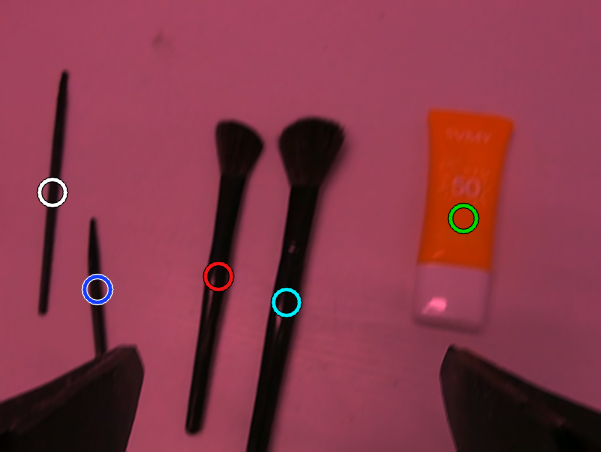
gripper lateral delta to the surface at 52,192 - left 14.5 cm
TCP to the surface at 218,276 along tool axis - 10.1 cm
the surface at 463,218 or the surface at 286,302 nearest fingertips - the surface at 286,302
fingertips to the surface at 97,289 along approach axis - 10.6 cm
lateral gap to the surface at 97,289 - left 10.9 cm
